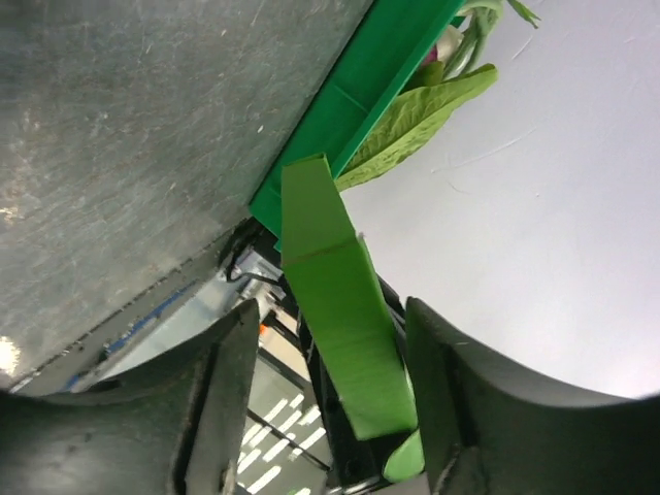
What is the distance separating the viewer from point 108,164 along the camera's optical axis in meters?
0.16

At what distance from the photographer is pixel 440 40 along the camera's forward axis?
1.395ft

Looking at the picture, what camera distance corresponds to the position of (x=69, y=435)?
48 millimetres

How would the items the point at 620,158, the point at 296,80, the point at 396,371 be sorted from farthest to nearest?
the point at 620,158, the point at 296,80, the point at 396,371

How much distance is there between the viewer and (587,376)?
860 mm

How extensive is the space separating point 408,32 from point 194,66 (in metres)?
0.23

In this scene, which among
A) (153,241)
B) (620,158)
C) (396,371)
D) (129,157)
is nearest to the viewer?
(396,371)

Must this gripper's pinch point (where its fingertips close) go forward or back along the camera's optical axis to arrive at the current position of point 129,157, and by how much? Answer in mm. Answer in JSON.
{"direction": "forward", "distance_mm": 24}

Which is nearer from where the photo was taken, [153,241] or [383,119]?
[153,241]

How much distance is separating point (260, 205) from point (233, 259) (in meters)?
0.11

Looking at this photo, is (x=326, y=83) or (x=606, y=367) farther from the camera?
(x=606, y=367)

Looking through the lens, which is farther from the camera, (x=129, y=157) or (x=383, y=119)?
(x=383, y=119)

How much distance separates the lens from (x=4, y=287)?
0.515ft

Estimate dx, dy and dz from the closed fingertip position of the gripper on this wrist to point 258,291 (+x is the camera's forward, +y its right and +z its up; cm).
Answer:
(67.1, -15.6, -6.7)

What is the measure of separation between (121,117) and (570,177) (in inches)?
30.37

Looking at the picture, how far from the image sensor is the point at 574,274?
2.588ft

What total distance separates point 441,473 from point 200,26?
170mm

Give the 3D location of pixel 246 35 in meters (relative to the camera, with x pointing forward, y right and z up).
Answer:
(0.191, -0.043, 0.101)

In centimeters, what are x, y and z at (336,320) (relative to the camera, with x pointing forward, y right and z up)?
(13.2, 0.0, -2.3)

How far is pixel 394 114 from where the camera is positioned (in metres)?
0.37

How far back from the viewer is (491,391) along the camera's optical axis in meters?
0.07

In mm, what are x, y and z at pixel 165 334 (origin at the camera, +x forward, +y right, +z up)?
(513, -218, -110)

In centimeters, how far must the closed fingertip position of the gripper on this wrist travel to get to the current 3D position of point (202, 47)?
11.6

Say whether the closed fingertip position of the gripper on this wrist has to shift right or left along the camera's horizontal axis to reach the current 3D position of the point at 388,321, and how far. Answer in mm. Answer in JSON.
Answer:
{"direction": "right", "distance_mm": 20}

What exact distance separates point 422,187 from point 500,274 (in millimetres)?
243

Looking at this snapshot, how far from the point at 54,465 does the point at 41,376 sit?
264 mm

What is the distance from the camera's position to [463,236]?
2.684ft
